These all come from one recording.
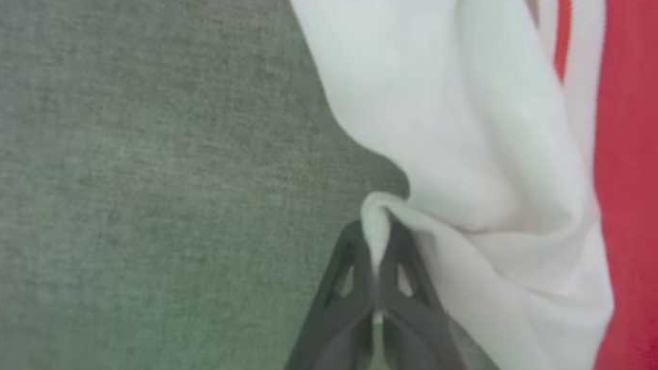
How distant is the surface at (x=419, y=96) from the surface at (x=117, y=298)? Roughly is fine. 76 mm.
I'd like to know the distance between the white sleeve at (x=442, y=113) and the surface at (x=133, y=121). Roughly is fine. 63 mm.
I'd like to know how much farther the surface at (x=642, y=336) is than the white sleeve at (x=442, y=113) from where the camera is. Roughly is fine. 21 mm.
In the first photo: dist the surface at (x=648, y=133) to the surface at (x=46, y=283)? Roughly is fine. 141 mm.
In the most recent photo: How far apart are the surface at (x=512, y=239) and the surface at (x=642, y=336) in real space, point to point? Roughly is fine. 55 mm.
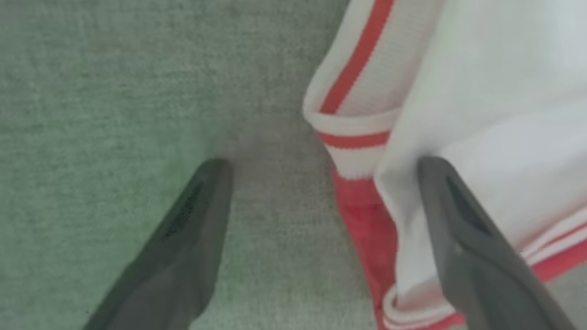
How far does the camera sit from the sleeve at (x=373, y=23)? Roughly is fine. 87 mm.
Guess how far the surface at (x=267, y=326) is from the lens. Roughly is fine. 129 mm.
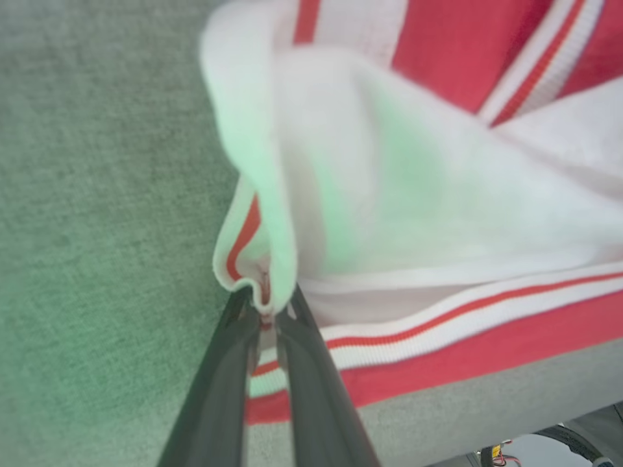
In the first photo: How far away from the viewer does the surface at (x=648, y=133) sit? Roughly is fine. 106 mm.
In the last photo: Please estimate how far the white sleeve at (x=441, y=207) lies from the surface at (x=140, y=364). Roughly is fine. 90 mm.
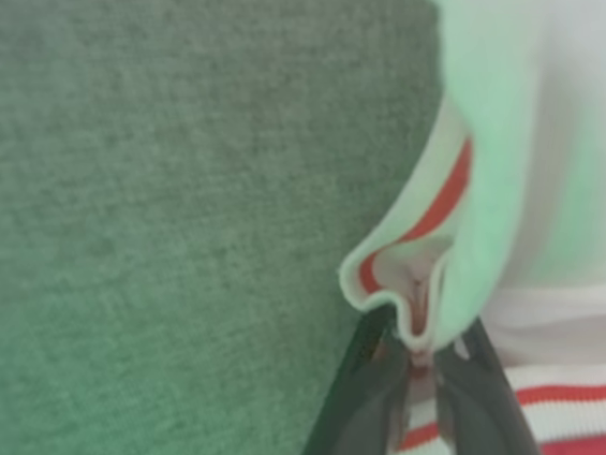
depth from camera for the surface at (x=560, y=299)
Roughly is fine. 83 mm.
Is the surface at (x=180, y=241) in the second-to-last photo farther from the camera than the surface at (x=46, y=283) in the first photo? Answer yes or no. No.
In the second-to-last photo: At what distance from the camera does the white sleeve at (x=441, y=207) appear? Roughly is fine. 87 mm.
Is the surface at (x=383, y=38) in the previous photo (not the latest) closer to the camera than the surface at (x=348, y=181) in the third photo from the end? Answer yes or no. Yes.
